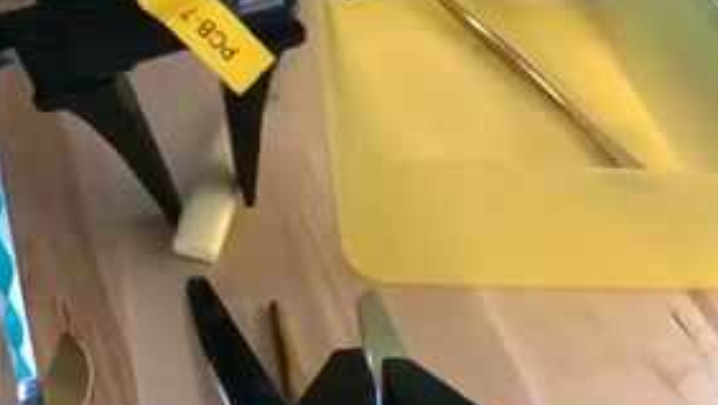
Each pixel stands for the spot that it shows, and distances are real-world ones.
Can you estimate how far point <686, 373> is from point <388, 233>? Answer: approximately 12 cm
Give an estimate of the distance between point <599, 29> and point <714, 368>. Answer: approximately 24 cm
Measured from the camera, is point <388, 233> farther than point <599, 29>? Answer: no
